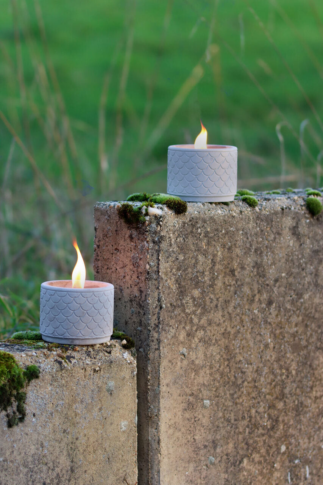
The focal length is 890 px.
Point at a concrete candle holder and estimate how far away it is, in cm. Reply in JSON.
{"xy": [77, 312], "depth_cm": 125.1}
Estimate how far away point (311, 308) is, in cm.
152.9
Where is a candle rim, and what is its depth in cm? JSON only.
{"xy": [70, 288], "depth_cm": 126.7}
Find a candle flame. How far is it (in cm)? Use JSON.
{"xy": [78, 270], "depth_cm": 130.0}
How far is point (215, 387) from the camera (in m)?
1.380
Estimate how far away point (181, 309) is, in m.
1.324
